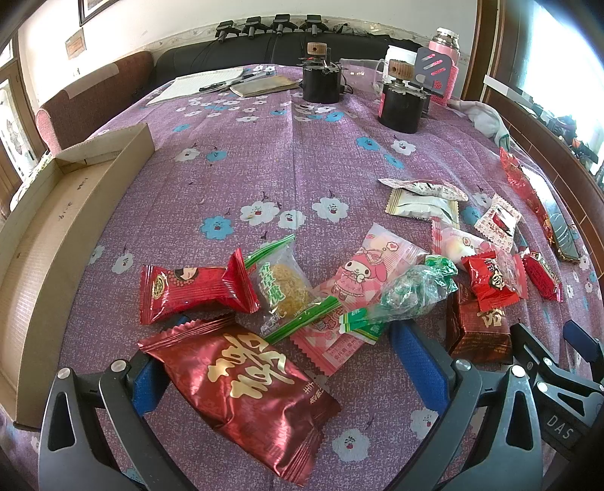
Q: Guess how far the dark red foil snack bag at (242, 393) is from the lens. [cm] Leave out the unit.
A: 6.6
Q: Locate a bright red wrapper with one point.
A: (189, 289)
Q: Find the depth of the purple flowered tablecloth at (264, 151). [cm] Leave out the unit.
A: 20.1
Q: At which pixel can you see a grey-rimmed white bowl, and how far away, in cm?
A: Not in frame.
Q: distance camera pixel (265, 219)
[cm] Leave out the unit.
A: 15.4
Q: What's the depth to the pink cartoon packet at (362, 279) (cm)? Leave out the unit.
A: 10.9
